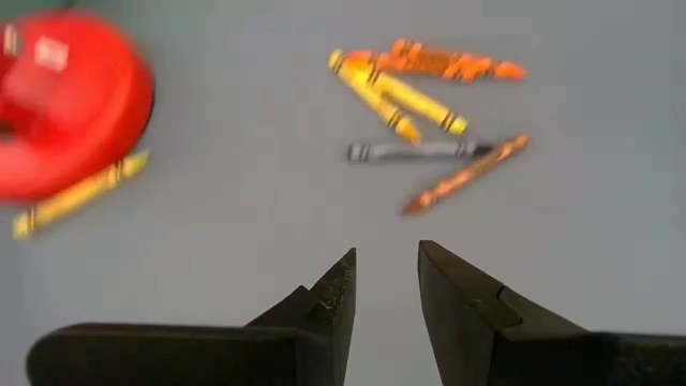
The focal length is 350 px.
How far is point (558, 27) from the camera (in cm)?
24.5
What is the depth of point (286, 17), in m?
0.270
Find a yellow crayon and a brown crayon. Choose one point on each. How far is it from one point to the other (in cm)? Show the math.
Yellow crayon: pixel (50, 209), depth ≈ 22.2 cm
Brown crayon: pixel (510, 148), depth ≈ 21.2 cm
Gap across the image ≈ 29.4 cm
Depth gap = 22.2 - 21.2 = 1.0 cm
Total distance = sqrt(gap across the image^2 + depth gap^2) = sqrt(29.4^2 + 1.0^2) = 29.4 cm
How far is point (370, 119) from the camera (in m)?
0.233
